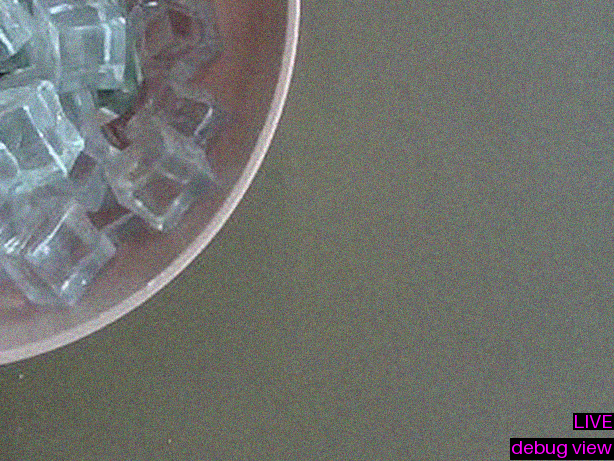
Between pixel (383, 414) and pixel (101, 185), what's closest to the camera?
Pixel (101, 185), it seems.
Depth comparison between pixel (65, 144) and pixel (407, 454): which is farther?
Probably pixel (407, 454).
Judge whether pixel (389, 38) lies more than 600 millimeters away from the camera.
no
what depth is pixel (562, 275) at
Approximately 369 millimeters.
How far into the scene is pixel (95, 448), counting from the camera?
Depth: 346 millimeters.
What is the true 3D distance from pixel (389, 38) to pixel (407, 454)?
About 161 millimeters apart.
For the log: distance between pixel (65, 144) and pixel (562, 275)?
Somewhere around 211 millimeters.
